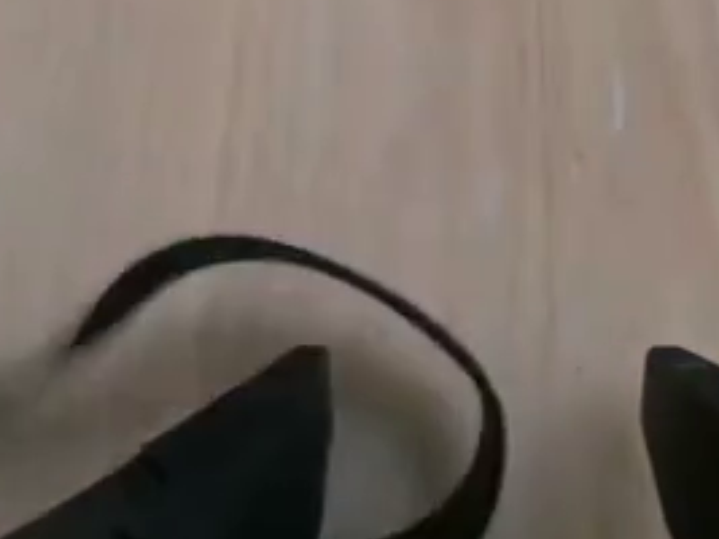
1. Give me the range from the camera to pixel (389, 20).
Looks like 132 mm.
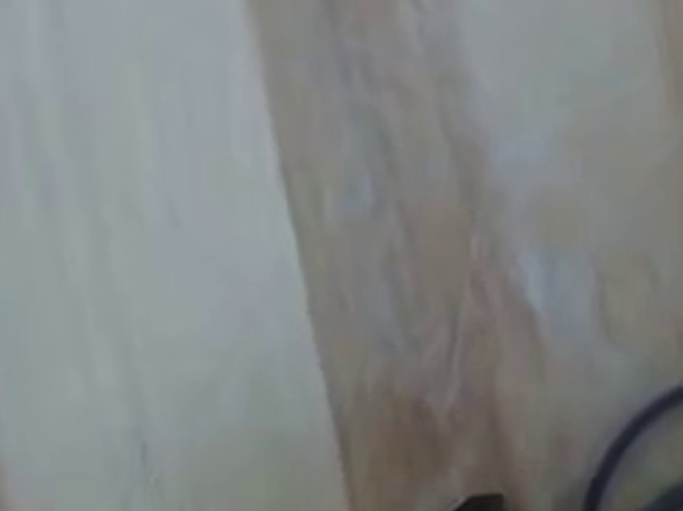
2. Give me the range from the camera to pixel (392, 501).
Looks like 111 mm.
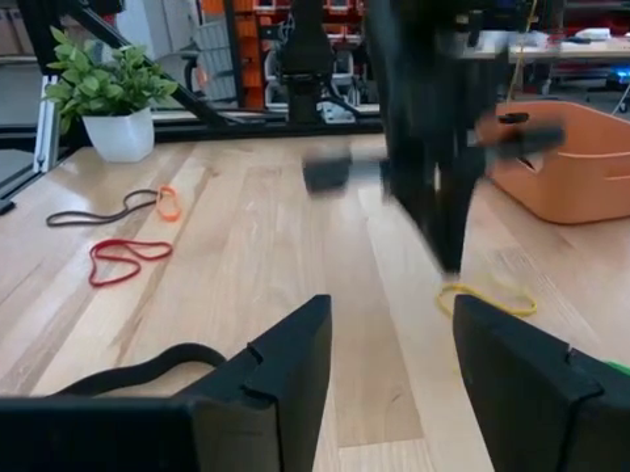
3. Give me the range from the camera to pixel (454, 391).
Looks like 249 mm.
